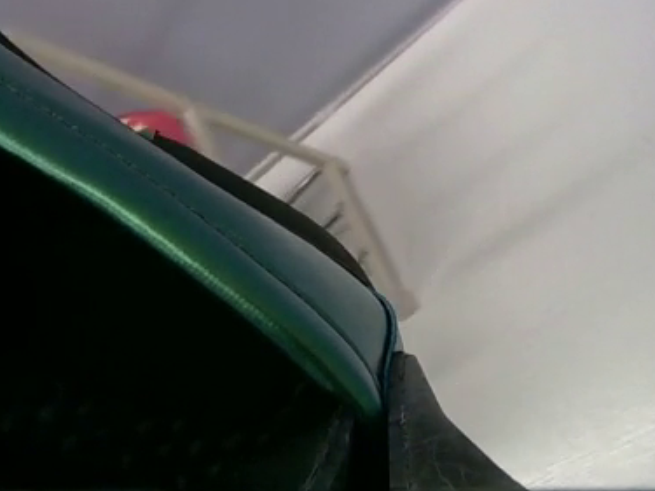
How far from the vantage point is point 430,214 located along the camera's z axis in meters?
0.633

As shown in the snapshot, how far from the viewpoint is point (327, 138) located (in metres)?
0.750

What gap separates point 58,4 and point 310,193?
0.278 metres

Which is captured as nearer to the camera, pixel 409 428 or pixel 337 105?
pixel 409 428

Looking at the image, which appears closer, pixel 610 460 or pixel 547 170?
pixel 610 460

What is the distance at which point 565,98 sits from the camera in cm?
55.6

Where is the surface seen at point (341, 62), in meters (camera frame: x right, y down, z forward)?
(0.016, -0.185, 0.711)

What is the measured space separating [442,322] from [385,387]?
498 millimetres

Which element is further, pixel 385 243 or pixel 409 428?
pixel 385 243

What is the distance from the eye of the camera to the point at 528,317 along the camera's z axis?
544 mm

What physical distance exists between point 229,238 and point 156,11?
1.819 feet

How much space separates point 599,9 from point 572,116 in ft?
0.294

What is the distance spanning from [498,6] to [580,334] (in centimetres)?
30.7

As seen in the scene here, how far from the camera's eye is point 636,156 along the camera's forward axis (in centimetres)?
50.3

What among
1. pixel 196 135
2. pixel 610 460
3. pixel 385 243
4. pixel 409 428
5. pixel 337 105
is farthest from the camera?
pixel 337 105

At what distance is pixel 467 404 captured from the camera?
0.570 metres

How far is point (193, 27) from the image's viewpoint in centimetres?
63.7

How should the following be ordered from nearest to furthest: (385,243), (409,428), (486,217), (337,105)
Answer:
(409,428) < (486,217) < (385,243) < (337,105)

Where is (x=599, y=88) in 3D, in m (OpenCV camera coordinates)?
(0.217, -0.125, 0.534)

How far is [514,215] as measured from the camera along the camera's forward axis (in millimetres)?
570

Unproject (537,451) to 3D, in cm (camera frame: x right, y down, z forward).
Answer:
(16.3, 16.1, 51.8)

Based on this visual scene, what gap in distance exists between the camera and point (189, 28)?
636 mm

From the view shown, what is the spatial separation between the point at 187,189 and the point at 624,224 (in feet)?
1.504
